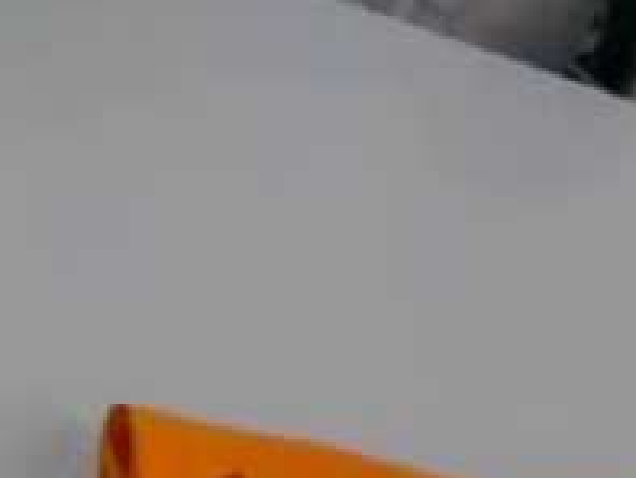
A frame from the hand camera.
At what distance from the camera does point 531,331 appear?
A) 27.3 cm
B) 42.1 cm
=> B
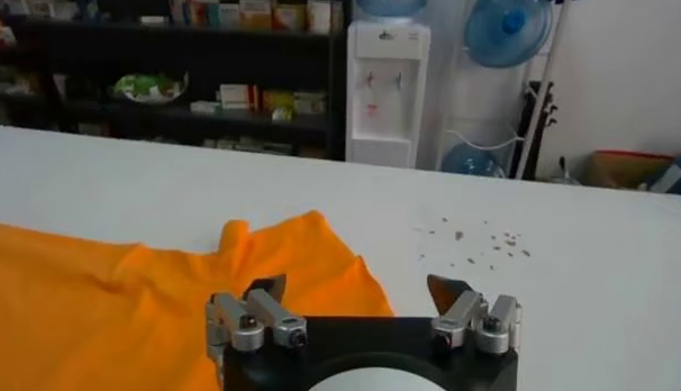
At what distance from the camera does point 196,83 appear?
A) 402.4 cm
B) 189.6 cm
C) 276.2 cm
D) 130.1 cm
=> B
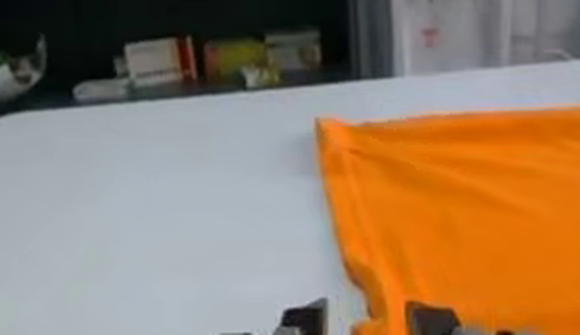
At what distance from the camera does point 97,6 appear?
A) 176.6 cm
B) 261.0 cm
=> A
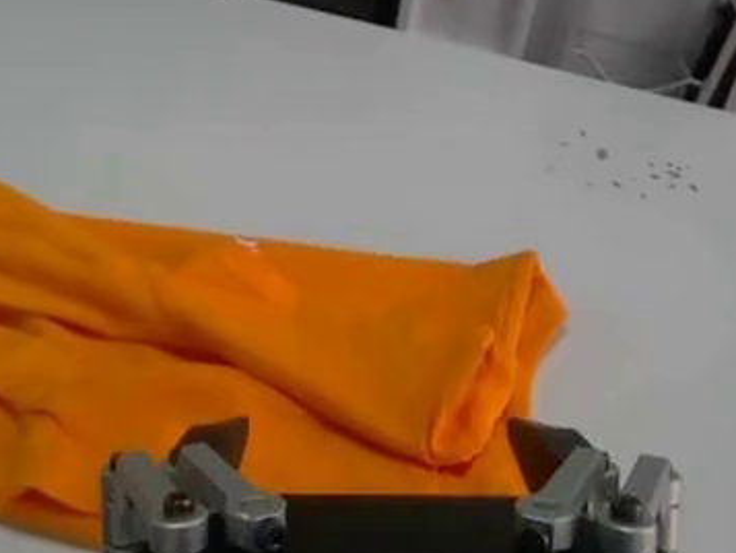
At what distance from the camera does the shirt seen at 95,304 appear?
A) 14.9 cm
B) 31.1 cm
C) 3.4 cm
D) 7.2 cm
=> B
